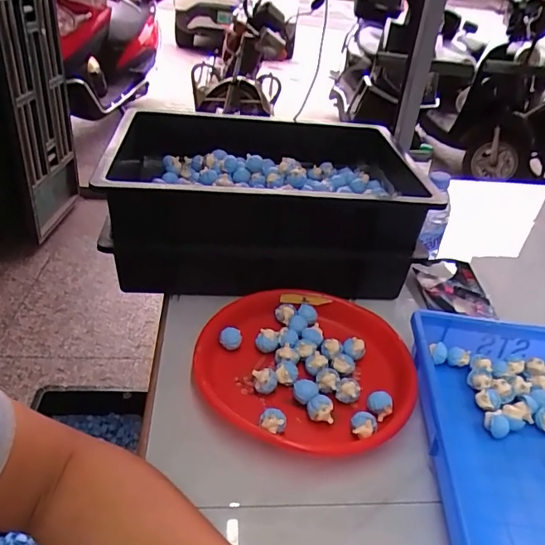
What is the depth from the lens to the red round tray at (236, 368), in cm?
57.8
